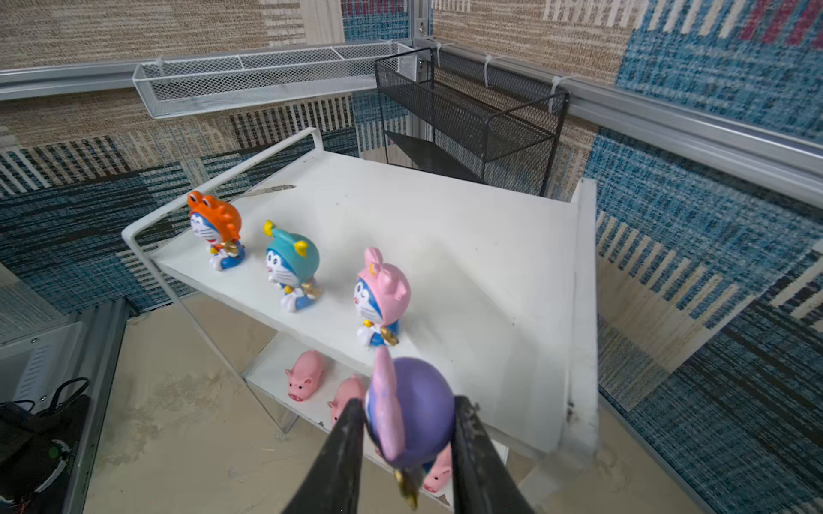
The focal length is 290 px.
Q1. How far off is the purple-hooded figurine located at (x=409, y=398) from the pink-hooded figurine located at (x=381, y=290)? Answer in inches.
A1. About 2 inches.

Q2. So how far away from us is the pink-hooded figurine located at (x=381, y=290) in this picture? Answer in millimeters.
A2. That's 131 millimeters.

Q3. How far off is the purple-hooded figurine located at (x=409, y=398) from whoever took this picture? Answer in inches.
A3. Roughly 3 inches.

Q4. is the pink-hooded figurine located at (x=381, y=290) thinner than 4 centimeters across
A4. Yes

